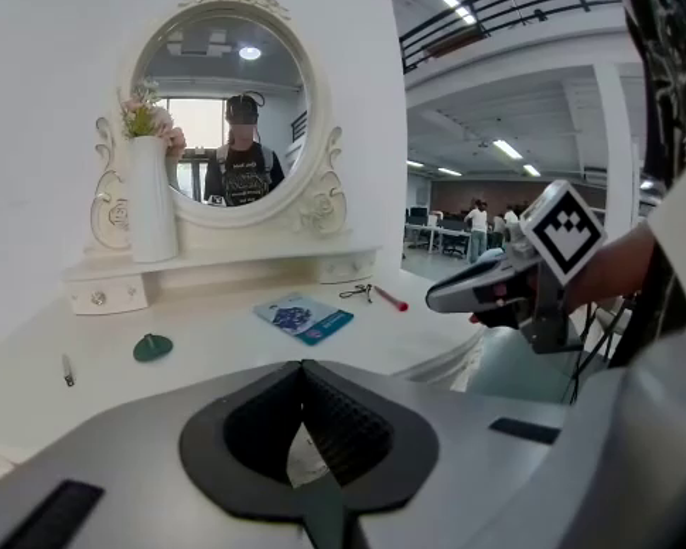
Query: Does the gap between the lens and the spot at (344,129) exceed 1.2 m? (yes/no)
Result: No
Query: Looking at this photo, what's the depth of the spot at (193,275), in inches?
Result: 17.0 in
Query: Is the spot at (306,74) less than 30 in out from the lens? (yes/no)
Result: Yes
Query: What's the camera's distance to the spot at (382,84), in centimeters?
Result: 60.6 cm
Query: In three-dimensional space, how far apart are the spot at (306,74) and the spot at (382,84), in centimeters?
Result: 31.2 cm
